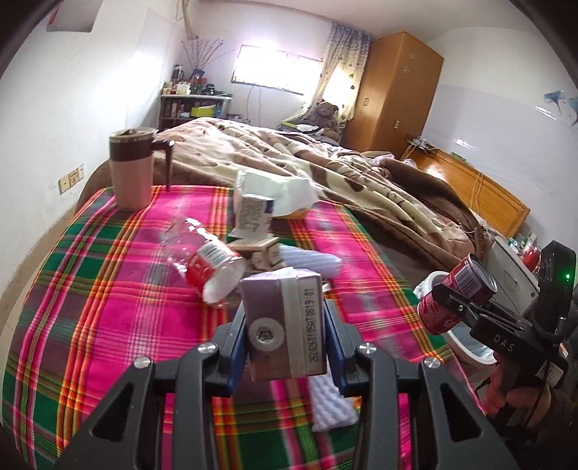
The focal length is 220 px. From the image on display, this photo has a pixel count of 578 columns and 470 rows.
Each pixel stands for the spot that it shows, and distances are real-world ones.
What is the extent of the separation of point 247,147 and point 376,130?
1.525 meters

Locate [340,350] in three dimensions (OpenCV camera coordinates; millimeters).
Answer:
(21, 39, 76)

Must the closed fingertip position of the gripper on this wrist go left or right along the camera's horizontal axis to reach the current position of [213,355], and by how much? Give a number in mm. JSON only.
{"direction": "left", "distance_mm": 26}

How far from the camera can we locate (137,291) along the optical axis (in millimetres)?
206

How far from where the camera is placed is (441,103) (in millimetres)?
1463

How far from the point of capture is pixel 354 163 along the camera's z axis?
105.4cm

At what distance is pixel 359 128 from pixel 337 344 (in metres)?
2.575

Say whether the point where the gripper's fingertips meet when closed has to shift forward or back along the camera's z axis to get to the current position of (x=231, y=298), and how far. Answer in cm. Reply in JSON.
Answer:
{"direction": "forward", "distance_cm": 9.3}

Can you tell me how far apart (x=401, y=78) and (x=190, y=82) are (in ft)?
7.351

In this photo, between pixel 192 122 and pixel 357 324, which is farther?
pixel 192 122

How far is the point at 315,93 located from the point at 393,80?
37.01 inches

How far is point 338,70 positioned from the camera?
193.3cm

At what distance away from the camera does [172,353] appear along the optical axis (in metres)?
0.170

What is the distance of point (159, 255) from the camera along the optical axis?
258 millimetres

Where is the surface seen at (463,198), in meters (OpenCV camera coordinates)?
(1.325, -0.376, 1.237)

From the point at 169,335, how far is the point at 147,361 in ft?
0.468

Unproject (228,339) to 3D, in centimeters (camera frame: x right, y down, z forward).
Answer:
(-2.3, 3.6, 8.1)

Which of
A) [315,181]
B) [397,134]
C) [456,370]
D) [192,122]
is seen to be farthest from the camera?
[397,134]

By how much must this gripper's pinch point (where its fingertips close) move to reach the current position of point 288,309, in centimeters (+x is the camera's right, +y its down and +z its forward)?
(0.1, -0.9, -3.9)

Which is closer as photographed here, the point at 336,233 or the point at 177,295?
the point at 177,295

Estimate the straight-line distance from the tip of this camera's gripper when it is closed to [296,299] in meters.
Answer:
0.041

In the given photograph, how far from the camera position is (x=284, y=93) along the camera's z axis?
218.3cm

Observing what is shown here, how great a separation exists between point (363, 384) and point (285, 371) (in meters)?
0.041

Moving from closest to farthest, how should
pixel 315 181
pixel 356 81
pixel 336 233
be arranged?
pixel 336 233 → pixel 315 181 → pixel 356 81

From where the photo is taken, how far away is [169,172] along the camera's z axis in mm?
328

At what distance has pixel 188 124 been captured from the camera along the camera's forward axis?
1082 millimetres
